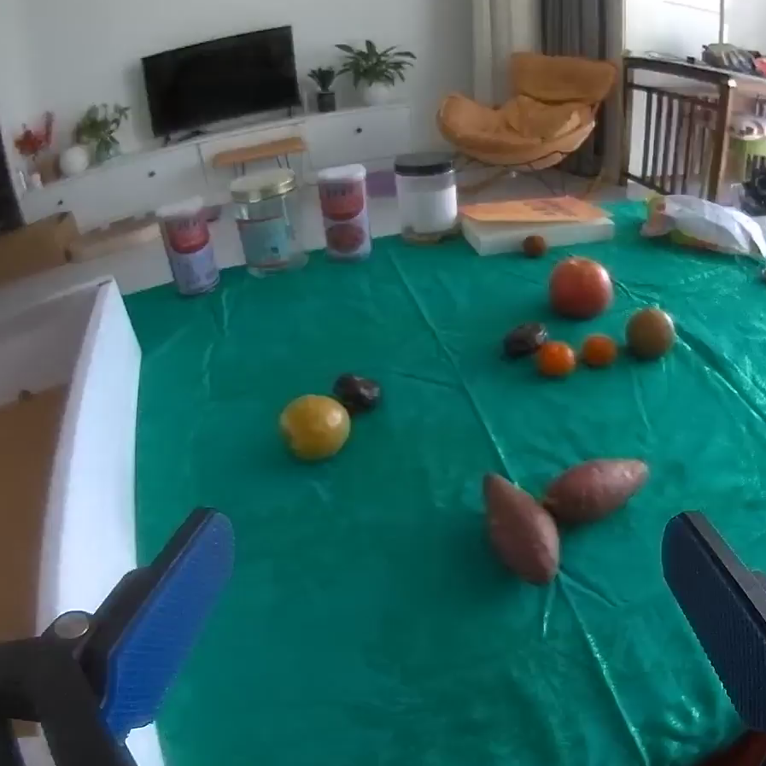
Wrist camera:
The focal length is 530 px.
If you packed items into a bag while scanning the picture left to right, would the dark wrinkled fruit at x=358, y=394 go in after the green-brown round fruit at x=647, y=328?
no
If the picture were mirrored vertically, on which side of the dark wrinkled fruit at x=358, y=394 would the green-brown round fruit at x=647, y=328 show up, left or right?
right
